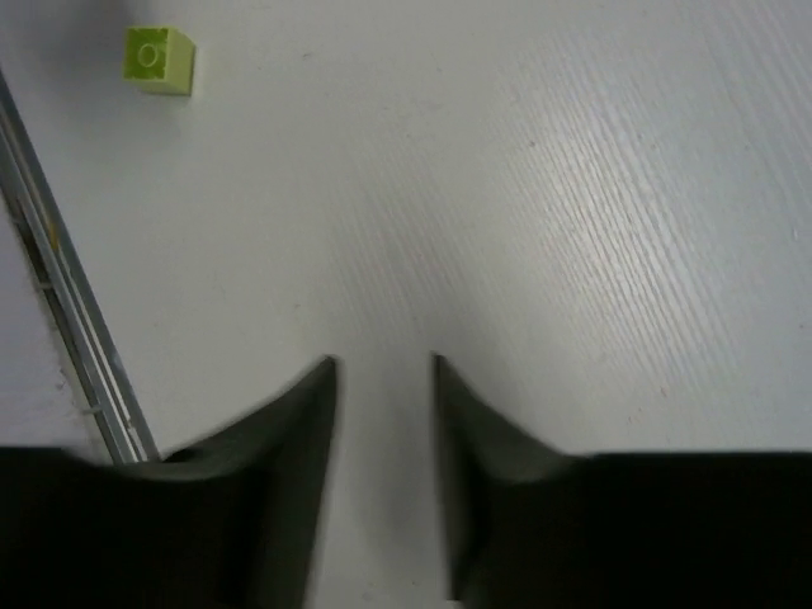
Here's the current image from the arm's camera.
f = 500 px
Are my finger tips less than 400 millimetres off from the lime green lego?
yes
